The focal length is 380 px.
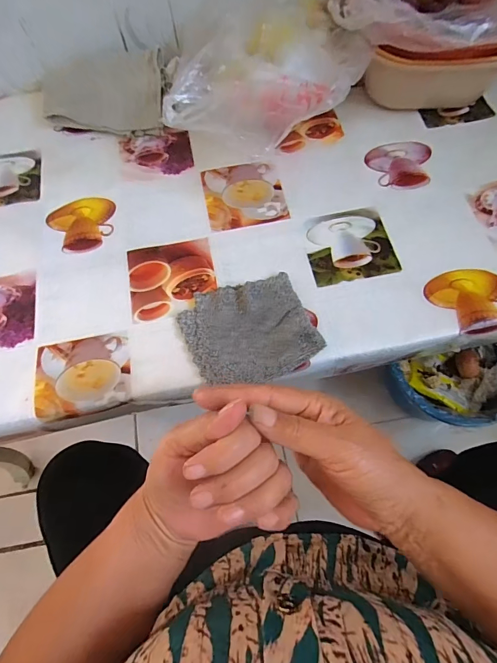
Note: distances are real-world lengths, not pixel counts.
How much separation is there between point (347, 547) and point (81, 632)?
22.5 centimetres

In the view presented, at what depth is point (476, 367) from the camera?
755 millimetres

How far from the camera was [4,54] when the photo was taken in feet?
1.763

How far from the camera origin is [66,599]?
10.53 inches

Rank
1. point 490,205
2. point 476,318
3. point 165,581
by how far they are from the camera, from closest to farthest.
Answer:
1. point 165,581
2. point 476,318
3. point 490,205

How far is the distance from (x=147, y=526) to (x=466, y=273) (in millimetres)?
400

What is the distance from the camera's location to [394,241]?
17.62 inches

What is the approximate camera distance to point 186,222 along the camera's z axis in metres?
0.470

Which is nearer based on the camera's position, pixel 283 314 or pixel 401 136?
pixel 283 314

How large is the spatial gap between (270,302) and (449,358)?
55.2 cm

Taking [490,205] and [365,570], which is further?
[490,205]

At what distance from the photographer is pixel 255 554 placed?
0.351 meters

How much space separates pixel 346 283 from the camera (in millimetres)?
424

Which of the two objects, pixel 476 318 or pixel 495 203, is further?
pixel 495 203

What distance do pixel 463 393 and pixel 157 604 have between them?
27.50 inches

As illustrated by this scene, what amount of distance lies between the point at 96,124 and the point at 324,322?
0.425m

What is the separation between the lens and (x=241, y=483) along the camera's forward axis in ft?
0.755

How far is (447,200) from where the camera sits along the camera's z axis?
0.464 m

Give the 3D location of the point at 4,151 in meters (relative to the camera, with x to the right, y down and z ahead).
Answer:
(-0.343, -0.252, 0.532)

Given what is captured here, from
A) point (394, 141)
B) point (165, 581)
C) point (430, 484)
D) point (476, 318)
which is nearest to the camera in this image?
point (430, 484)

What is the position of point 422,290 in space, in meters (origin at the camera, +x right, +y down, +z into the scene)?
(0.191, -0.045, 0.415)

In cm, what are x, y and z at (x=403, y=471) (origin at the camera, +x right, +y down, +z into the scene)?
(9.7, 8.8, 23.8)

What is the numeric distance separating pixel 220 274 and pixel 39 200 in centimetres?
27.4
